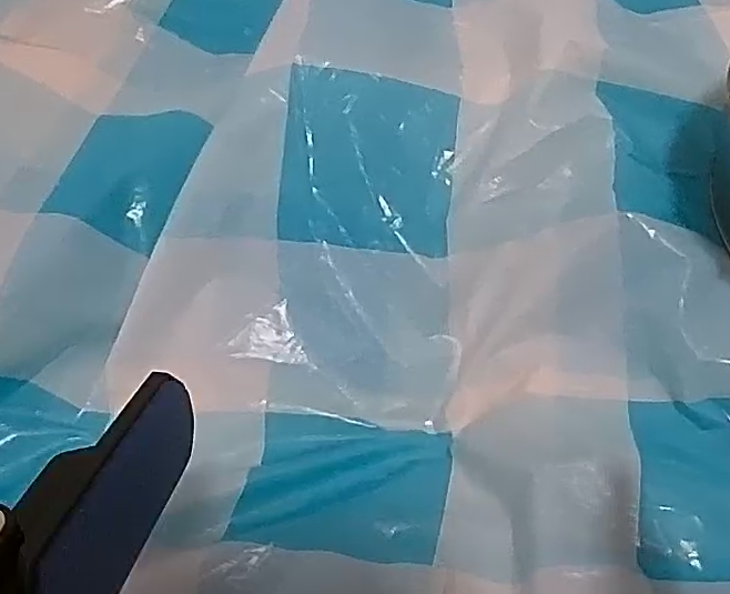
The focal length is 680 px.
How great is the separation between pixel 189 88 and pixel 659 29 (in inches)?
7.31

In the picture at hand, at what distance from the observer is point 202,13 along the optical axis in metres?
0.281

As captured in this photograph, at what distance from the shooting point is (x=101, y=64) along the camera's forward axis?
0.249 m

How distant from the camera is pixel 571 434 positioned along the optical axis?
6.82 inches

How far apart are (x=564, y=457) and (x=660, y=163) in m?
0.101

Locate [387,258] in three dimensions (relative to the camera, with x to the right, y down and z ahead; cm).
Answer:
(0.7, -1.2, 20.6)

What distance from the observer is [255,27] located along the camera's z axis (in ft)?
0.924

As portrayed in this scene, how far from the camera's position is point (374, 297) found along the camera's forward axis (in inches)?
8.05

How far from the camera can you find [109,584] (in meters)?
0.085

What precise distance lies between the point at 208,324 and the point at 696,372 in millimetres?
145

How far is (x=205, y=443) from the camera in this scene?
19.1 cm

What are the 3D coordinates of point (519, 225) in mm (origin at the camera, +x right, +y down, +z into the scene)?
(46, -21, 201)

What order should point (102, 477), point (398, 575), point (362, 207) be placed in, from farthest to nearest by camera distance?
point (362, 207) → point (398, 575) → point (102, 477)

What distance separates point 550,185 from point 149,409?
0.143m

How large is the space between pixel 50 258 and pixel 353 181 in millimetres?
100

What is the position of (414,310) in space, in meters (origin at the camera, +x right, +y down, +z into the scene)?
(0.015, 0.004, 0.203)

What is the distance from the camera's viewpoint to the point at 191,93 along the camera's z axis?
24.8cm

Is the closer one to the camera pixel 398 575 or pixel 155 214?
pixel 398 575

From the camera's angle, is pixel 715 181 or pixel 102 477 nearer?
pixel 102 477

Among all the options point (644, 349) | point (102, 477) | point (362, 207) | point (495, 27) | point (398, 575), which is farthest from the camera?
point (495, 27)

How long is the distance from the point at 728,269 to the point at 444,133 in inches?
3.90

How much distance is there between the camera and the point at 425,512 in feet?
0.551
